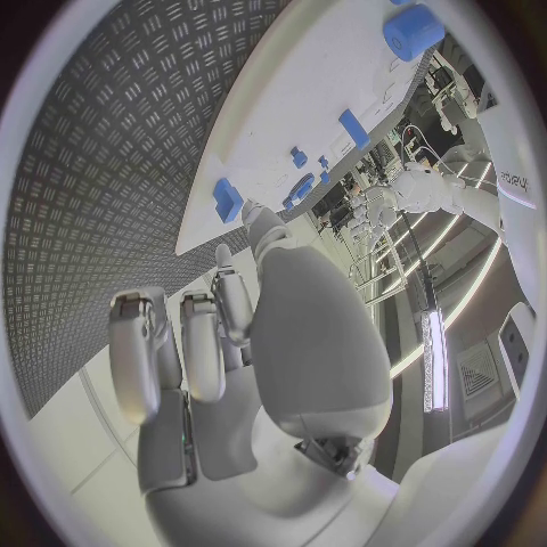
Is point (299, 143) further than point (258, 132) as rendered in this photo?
Yes

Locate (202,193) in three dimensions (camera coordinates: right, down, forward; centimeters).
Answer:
(-5.5, -5.4, 11.5)

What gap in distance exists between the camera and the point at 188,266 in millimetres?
232

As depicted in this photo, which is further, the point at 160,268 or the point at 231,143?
the point at 160,268

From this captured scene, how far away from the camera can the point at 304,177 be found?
10.43 inches

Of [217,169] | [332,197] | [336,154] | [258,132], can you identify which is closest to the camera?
[258,132]

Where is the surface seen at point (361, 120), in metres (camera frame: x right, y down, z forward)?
(0.151, -0.199, 0.175)

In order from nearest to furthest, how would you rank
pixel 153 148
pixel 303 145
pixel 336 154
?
pixel 153 148 → pixel 303 145 → pixel 336 154

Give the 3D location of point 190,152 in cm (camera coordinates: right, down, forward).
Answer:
(-5.1, -6.4, 8.2)

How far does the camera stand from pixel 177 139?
68 mm

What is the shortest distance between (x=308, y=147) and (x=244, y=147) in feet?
0.322

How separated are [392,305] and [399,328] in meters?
0.531

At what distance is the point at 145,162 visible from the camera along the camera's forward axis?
0.062 m

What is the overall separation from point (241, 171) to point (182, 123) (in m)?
0.068

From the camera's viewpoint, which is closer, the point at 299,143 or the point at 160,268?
the point at 299,143

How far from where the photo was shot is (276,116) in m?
0.079

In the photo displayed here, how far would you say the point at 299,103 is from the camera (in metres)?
0.078

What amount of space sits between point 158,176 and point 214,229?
0.380 feet

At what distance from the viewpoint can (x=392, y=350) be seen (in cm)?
203.5

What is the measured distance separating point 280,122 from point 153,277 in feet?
0.642

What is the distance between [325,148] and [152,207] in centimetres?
25.0

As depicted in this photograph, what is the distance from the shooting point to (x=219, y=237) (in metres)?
0.238

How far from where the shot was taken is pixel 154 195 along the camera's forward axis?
0.281 feet
